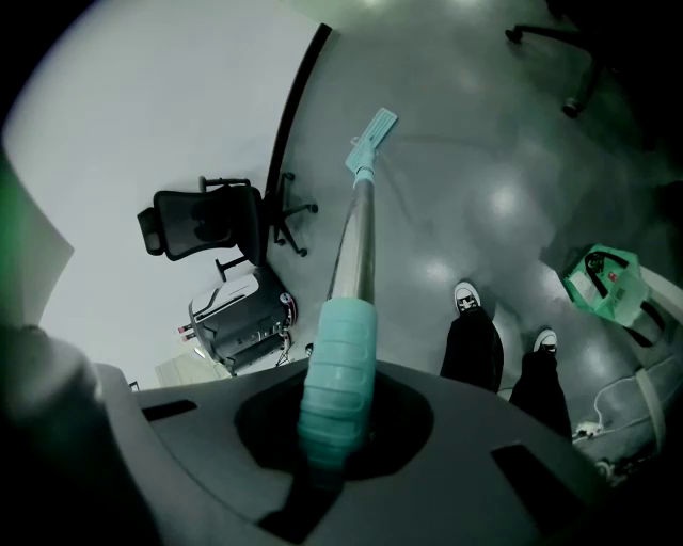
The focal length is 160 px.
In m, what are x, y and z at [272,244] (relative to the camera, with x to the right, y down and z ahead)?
(-0.766, -0.307, 1.666)

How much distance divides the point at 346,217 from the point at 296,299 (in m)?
1.111

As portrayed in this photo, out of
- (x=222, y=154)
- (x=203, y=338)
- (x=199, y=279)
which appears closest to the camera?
(x=222, y=154)

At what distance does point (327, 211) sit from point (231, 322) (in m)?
1.353

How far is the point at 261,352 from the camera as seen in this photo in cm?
204.8

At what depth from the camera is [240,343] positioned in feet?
4.596

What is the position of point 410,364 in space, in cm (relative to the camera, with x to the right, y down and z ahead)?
(45.1, 61.3, 95.5)

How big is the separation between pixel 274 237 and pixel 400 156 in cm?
119.7

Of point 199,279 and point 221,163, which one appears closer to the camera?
point 221,163

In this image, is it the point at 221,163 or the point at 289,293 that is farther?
the point at 289,293

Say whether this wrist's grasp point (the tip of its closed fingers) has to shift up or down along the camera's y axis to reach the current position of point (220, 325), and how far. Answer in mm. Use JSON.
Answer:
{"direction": "down", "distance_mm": 447}

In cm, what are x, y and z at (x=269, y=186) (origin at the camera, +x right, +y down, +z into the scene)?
(-65.6, -77.6, 127.0)

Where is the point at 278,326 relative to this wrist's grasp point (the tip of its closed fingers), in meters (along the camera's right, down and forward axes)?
(-0.740, 0.569, 1.629)

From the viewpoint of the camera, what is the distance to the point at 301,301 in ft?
5.344

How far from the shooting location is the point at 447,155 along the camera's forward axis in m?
0.510

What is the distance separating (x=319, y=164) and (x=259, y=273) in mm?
1368

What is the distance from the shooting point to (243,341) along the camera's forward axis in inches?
55.82

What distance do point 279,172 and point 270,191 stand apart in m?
0.289

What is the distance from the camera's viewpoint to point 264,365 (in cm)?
221.6

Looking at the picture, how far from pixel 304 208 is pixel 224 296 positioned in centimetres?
124.1

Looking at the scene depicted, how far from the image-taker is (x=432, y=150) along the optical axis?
1.776 feet

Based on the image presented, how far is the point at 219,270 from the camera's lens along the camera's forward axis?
3.089 feet

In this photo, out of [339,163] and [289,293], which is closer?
[339,163]

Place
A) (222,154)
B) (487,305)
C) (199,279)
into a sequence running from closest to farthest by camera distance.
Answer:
(487,305) < (222,154) < (199,279)

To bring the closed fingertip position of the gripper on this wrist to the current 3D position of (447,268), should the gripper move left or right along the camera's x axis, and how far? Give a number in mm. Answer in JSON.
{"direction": "right", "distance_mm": 482}

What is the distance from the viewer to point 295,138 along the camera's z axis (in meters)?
1.009

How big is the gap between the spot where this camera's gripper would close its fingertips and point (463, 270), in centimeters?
74.2
